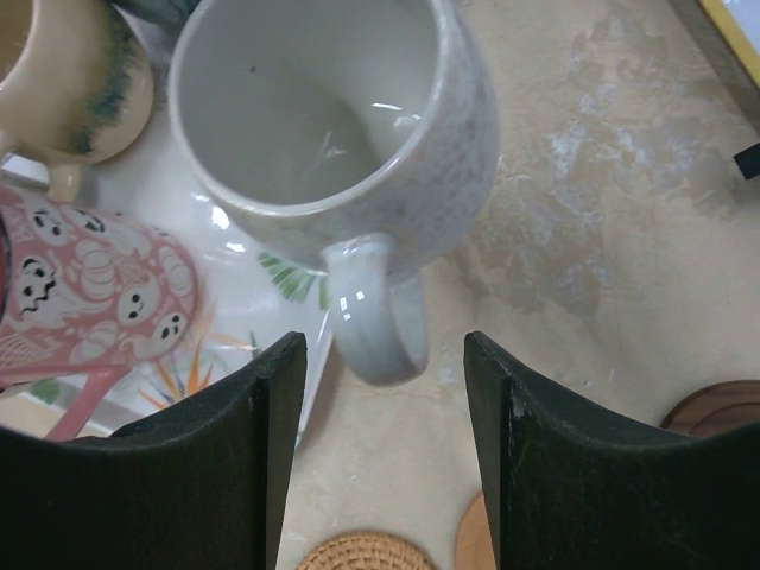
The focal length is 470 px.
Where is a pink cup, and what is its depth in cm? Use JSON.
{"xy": [99, 302], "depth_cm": 20.6}
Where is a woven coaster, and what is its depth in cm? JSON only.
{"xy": [365, 549], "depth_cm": 24.9}
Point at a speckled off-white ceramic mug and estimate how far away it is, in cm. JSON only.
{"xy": [336, 121], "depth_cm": 17.6}
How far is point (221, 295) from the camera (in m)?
0.280
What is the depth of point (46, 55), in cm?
21.7
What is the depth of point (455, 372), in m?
0.252
